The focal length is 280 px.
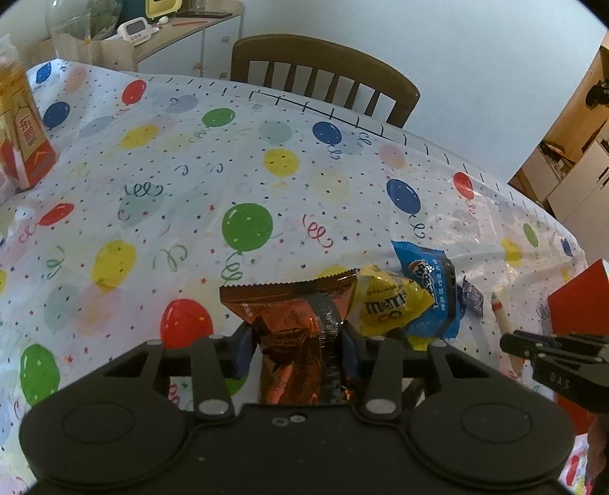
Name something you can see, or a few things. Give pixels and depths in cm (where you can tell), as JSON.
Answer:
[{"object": "cabinet", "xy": [182, 41], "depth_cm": 45.2}, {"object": "shiny orange-brown snack packet", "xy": [297, 335], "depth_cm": 12.3}, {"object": "orange carton", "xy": [23, 140]}]

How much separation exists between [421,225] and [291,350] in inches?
8.64

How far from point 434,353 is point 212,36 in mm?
850

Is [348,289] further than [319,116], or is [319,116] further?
[319,116]

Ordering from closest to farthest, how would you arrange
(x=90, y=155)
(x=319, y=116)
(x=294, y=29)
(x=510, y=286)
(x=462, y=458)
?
(x=462, y=458) < (x=90, y=155) < (x=510, y=286) < (x=319, y=116) < (x=294, y=29)

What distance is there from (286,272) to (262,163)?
12.5 centimetres

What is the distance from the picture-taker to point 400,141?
0.357 m

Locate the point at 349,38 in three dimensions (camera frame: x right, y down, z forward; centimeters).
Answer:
(16.6, -73.1, 71.8)

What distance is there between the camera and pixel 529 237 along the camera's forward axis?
1.084 ft

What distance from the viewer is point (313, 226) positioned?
0.807 feet

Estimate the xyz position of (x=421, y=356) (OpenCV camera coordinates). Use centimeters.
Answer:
(4.4, 3.5, 9.0)

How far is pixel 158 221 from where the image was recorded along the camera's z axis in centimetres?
21.4

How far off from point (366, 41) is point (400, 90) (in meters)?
0.391

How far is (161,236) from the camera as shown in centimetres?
20.7

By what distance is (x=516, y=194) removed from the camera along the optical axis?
38.9 cm

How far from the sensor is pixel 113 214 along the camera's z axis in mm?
208

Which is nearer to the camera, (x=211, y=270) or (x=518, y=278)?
(x=211, y=270)

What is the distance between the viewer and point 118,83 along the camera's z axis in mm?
290
